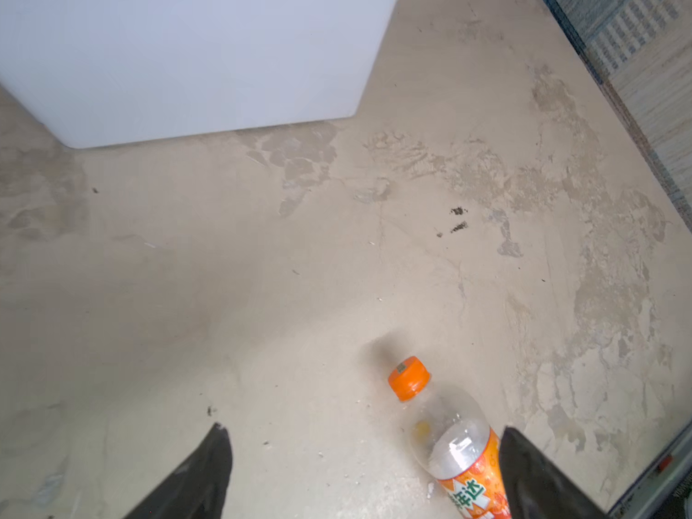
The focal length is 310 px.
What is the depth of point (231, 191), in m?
0.280
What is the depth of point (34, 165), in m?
0.243
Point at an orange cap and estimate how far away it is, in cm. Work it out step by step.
Location: (408, 379)
Edges: (393, 390), (424, 367)
Size in the image = sqrt((424 - 393)**2 + (390 - 367)**2) = 39 px
Actual size ~ 2.9 cm
Distance = focal length * actual size / size in the image = 310 * 2.9 / 39 = 23.1 cm
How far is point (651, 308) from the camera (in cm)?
38.1
